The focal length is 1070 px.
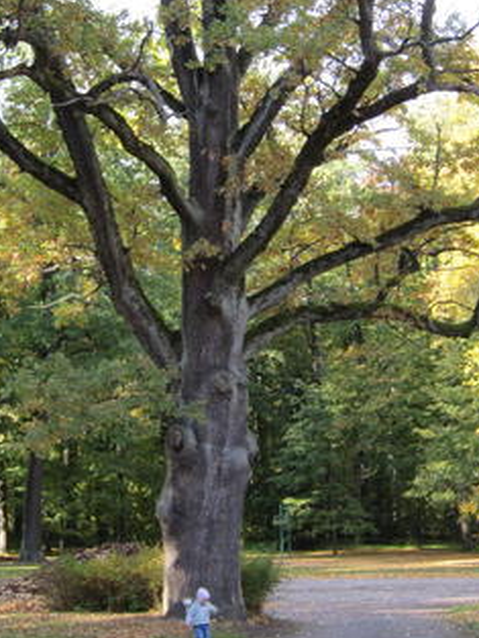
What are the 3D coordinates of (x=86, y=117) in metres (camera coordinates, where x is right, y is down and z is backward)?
(-2.29, -3.01, -15.78)

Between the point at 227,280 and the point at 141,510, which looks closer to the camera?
the point at 227,280

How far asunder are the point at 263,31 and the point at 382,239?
4.62 metres

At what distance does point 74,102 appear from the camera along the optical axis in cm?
1285

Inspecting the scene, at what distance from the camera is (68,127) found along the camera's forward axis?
46.1 feet

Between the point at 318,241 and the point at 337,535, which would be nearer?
the point at 318,241

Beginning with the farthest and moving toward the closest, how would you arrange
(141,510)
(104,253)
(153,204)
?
(141,510)
(153,204)
(104,253)

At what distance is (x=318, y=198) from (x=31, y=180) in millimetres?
4771

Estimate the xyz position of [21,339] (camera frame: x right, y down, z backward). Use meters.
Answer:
(-7.22, 0.65, -35.64)

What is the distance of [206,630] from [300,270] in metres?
5.58

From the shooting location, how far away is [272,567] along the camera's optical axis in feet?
58.7

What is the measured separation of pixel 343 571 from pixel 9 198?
2187cm

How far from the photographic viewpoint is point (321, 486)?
4671 centimetres

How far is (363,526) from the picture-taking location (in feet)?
152

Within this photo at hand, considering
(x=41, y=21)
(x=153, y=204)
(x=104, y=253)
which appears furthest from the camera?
(x=153, y=204)

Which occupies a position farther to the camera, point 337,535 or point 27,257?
point 337,535

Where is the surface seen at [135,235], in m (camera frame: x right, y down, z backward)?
(-1.69, -1.36, -17.36)

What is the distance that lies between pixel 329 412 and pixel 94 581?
2865 centimetres

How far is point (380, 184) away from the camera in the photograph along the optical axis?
16.3m

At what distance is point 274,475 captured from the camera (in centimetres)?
5019

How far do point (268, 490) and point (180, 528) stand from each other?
35.6 m

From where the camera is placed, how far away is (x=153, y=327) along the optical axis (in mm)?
16022

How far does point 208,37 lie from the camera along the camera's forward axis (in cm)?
1298
